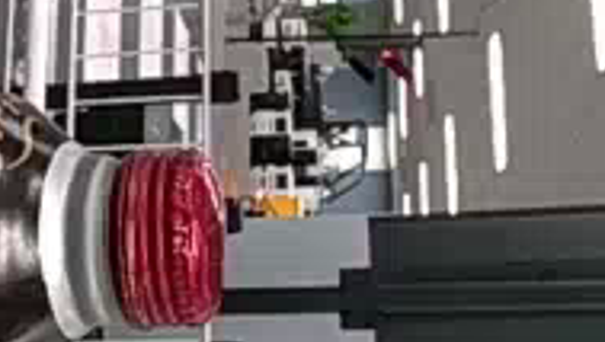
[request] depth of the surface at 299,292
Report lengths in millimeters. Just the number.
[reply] 1234
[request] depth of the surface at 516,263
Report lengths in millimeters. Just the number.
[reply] 1297
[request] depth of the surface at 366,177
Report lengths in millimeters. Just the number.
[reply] 8830
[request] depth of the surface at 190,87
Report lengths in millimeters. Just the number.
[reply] 1635
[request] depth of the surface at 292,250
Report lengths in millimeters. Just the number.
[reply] 1997
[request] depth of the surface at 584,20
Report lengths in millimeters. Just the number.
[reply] 4398
